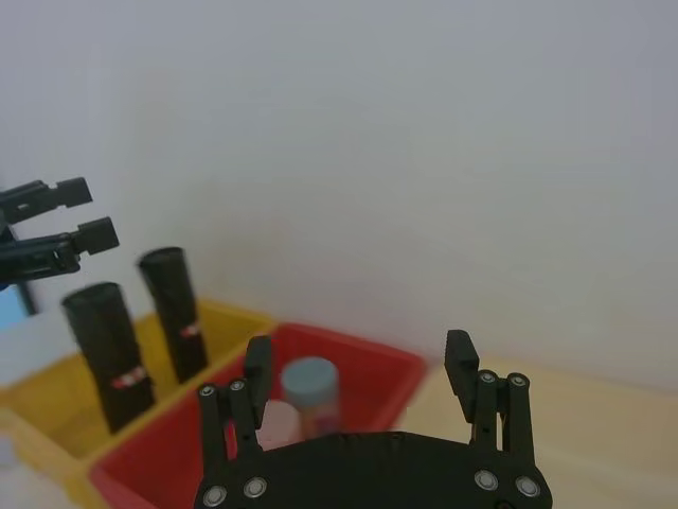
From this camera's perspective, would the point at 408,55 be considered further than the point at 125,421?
No

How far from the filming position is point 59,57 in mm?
566

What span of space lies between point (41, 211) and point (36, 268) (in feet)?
0.23

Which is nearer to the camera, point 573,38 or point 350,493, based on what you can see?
point 350,493

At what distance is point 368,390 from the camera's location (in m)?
0.44

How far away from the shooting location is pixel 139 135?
0.54m

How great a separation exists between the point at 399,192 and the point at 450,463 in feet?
0.97

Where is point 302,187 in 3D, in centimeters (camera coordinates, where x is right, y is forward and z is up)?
(-4.0, 43.3, 7.0)

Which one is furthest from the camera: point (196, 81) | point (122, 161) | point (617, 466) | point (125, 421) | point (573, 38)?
point (122, 161)

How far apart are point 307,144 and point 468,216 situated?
0.561ft

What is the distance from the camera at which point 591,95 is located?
0.28 meters

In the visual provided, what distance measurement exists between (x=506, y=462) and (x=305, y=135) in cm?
35.8

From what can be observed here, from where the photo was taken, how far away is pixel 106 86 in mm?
537

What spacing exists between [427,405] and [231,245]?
0.30 meters

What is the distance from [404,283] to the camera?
40.6 centimetres

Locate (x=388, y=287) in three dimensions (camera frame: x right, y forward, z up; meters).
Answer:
(0.047, 0.417, -0.033)

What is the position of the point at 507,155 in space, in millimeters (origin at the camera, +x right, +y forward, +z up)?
(129, 321, 77)

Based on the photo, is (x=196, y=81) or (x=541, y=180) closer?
(x=541, y=180)

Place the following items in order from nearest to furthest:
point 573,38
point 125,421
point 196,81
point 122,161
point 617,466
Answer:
point 573,38 → point 617,466 → point 125,421 → point 196,81 → point 122,161

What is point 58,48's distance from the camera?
55.9 cm

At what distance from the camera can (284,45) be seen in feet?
1.27

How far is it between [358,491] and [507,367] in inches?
12.42

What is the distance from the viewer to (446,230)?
36.6cm
